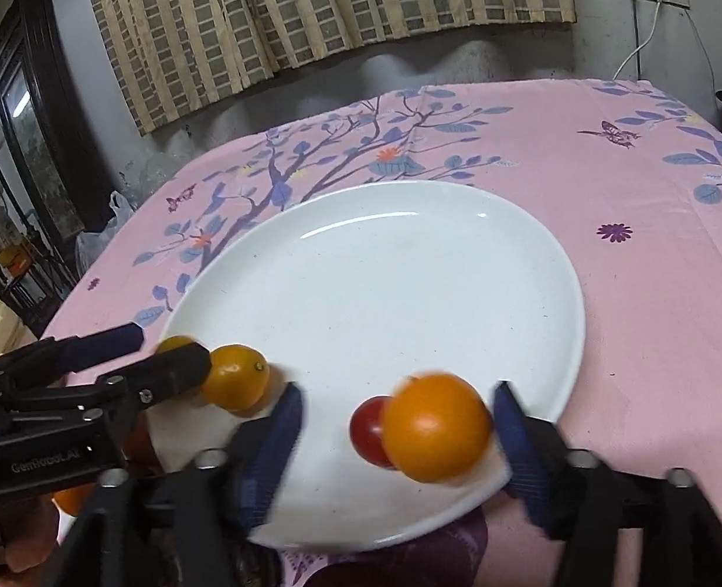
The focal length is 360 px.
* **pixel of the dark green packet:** no dark green packet in view
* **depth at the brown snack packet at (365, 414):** not in the image
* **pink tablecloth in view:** yes
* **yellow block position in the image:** yellow block not found
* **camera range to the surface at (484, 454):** 10.3 cm
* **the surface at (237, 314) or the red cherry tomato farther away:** the surface at (237, 314)
